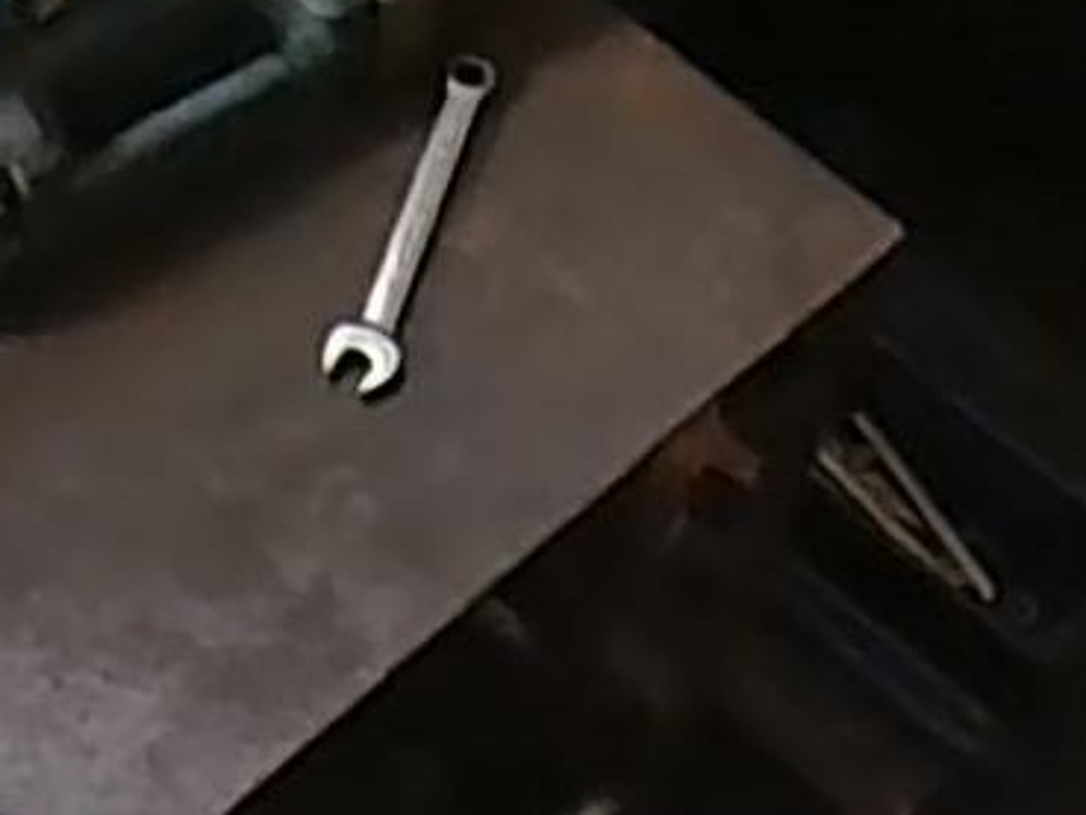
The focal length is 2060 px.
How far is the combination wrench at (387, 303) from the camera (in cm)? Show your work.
Edges: (460, 56), (350, 396)
Actual size parallel to the image plane ≈ 12.7 cm
Size in pixels = sqrt((460 - 350)^2 + (396 - 56)^2) = 357 px
Depth = focal length * actual size / size in pixels = 2060 * 12.7 / 357 = 73.3 cm
